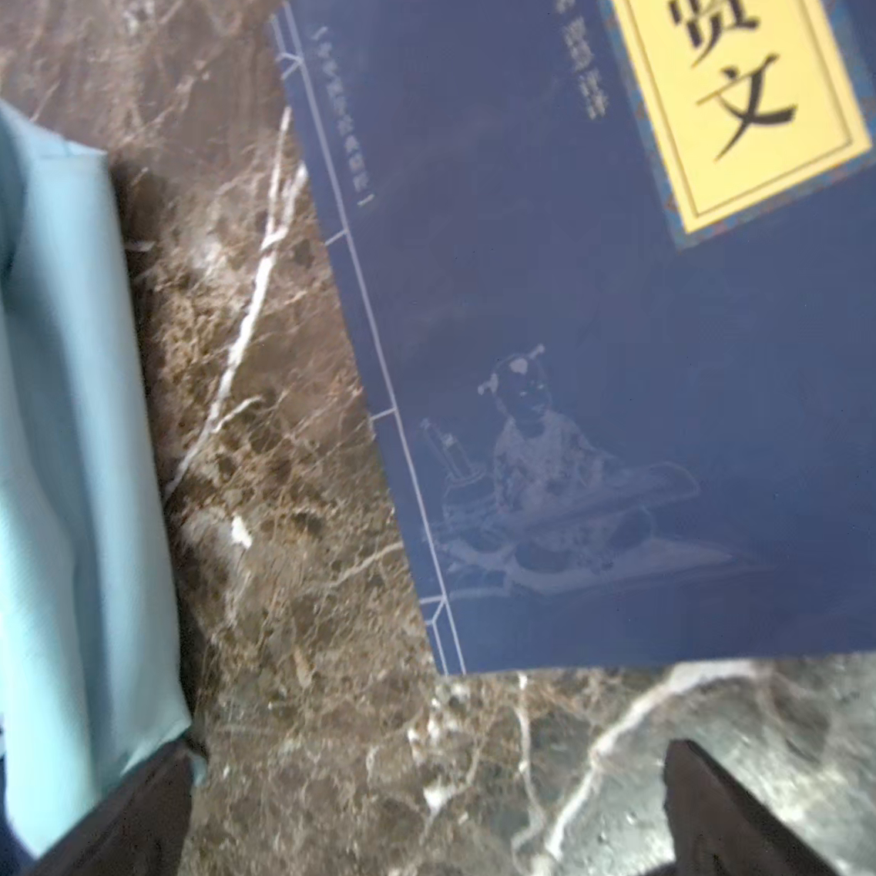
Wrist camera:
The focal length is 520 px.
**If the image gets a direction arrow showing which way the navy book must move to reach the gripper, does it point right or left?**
left

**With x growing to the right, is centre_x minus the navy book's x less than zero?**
yes

